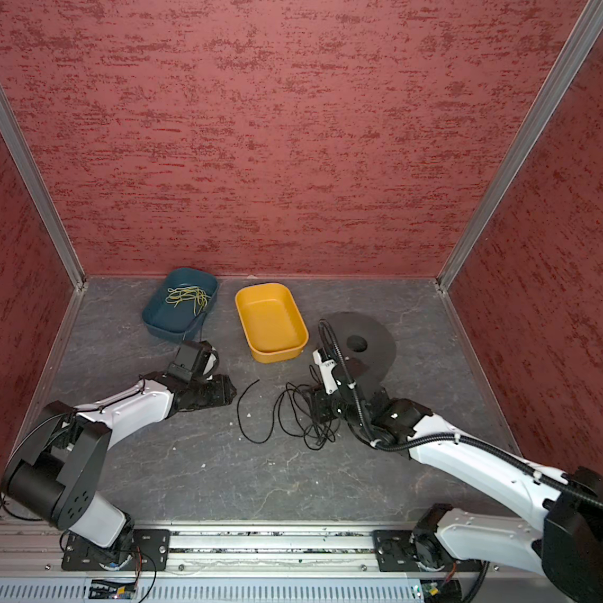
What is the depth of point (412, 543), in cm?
75.4
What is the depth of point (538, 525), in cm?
45.0
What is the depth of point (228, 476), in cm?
85.6
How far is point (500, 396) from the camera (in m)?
1.014
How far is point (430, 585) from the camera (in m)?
0.744
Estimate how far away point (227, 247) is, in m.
1.175
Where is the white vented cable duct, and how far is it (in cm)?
(156, 595), 72.0 cm
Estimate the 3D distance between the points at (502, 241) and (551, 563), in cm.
80.7
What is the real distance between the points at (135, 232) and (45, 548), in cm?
80.4
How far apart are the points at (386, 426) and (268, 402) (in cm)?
41.0
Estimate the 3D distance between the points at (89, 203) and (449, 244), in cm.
106.7
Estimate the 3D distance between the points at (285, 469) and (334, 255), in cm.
65.7
